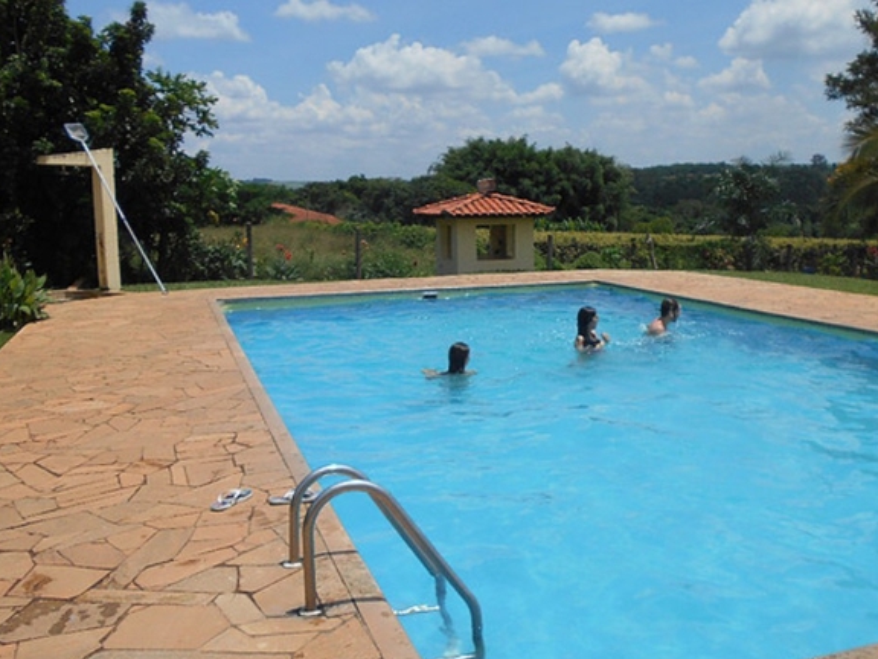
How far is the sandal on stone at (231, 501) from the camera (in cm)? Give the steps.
Opposite edges: (210, 509), (250, 488)
Actual span ≈ 27.4 cm
Apparent span = √((250 - 210)² + (509 - 488)²) = 45 px
Focal length ≈ 840 px
Depth = focal length · actual span / apparent span = 840 · 27.4 / 45 = 511.5 cm
